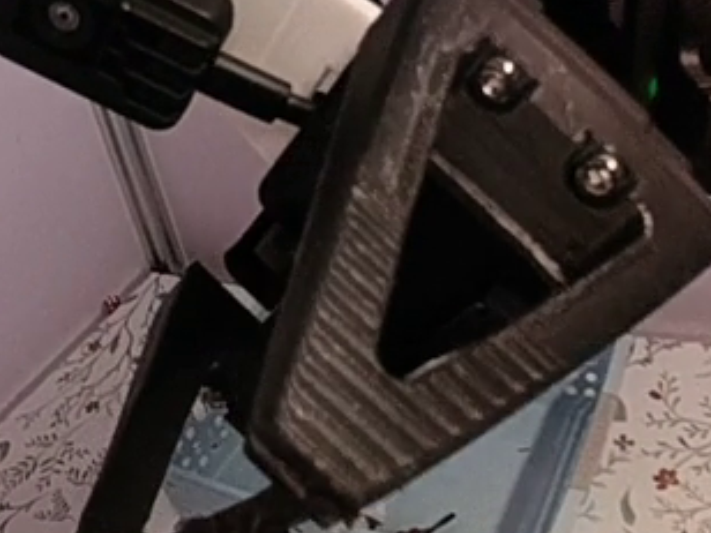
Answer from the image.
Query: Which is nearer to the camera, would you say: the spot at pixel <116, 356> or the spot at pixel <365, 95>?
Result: The spot at pixel <365, 95>
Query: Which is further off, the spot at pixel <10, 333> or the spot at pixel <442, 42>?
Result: The spot at pixel <10, 333>
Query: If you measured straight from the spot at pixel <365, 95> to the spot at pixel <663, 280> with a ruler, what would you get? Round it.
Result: About 0.05 m
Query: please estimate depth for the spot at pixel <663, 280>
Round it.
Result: About 0.11 m
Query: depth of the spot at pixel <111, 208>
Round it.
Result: About 0.84 m
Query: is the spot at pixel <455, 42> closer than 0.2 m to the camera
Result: Yes
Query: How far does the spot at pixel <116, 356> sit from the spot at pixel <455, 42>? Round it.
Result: About 0.70 m
